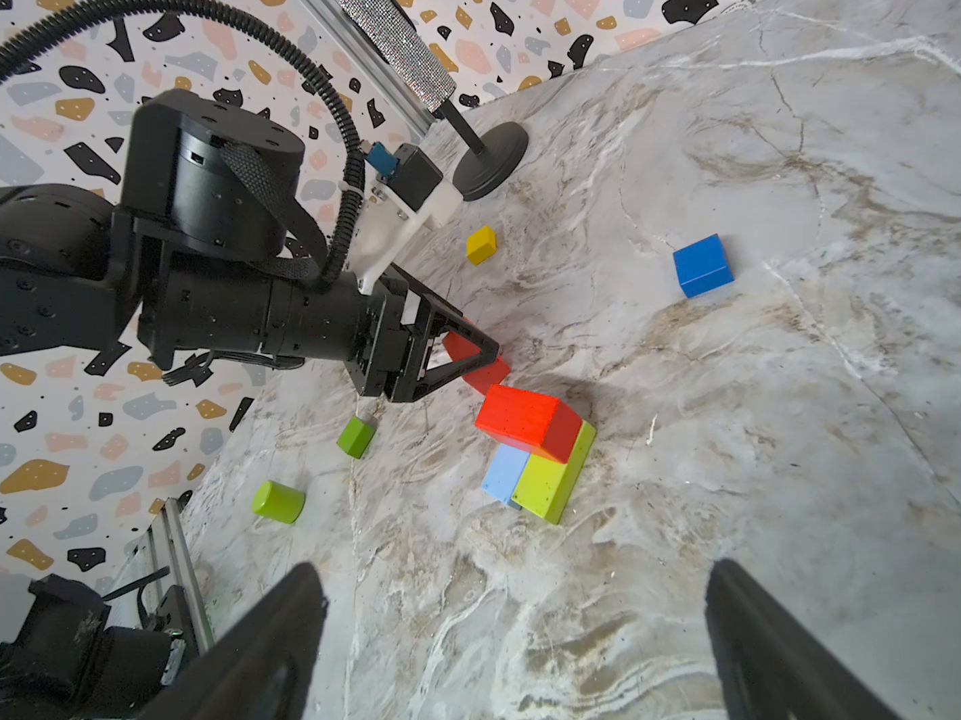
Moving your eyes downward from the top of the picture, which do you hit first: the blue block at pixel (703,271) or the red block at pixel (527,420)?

The blue block

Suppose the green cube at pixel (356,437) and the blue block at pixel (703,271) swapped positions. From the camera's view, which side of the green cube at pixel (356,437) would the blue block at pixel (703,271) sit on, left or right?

Left

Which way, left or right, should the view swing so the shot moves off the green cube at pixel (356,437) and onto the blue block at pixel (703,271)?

Right

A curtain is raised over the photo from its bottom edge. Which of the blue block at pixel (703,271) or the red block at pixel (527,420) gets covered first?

The red block

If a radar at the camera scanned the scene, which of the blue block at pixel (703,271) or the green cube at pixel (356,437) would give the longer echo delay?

The green cube

